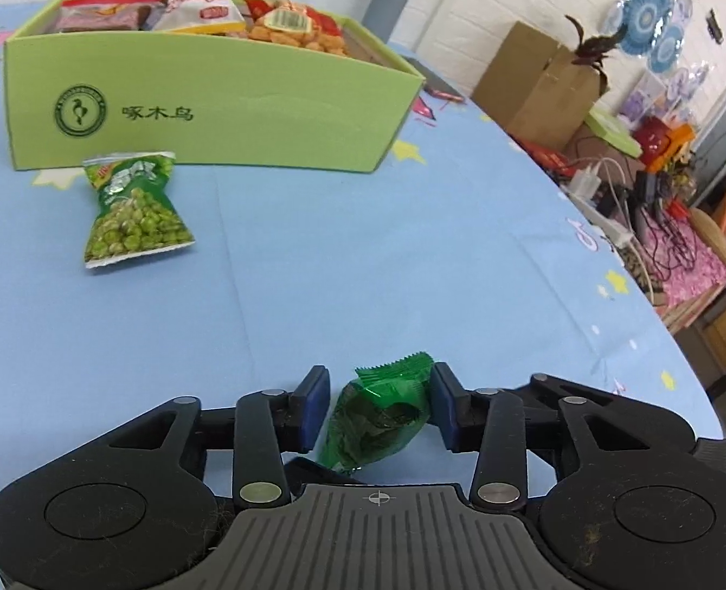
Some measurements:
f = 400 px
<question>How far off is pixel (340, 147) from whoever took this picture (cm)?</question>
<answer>28.6 centimetres</answer>
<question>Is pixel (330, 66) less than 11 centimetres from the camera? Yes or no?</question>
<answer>no</answer>
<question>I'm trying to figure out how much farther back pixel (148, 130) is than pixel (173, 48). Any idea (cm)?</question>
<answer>3.4 centimetres</answer>
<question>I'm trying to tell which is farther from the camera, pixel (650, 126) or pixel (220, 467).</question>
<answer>pixel (650, 126)</answer>
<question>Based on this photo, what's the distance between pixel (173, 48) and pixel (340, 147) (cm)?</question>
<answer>14.4 centimetres</answer>
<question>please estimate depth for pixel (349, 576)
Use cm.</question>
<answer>4.6 centimetres</answer>
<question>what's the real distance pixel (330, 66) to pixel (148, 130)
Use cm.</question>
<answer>12.2 centimetres</answer>
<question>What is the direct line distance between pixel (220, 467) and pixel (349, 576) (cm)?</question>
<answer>10.7 centimetres</answer>
